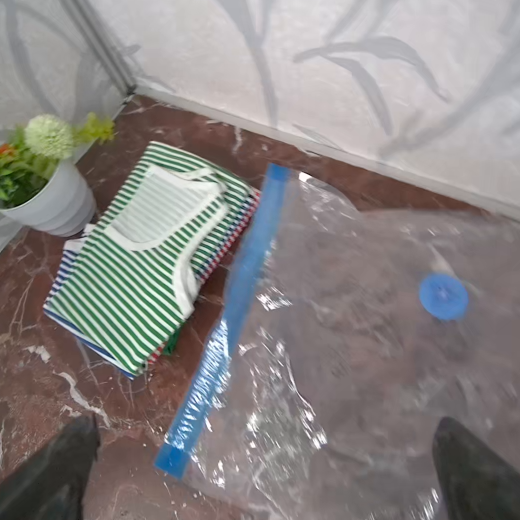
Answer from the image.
Question: Can you tell me the distance from the gripper's fingers to the blue zip strip at (183, 434) (millimetres)?
Answer: approx. 376 millimeters

Question: Can you tell me the distance from the gripper's fingers to the round blue valve (millimetres)?
Answer: approx. 388 millimeters

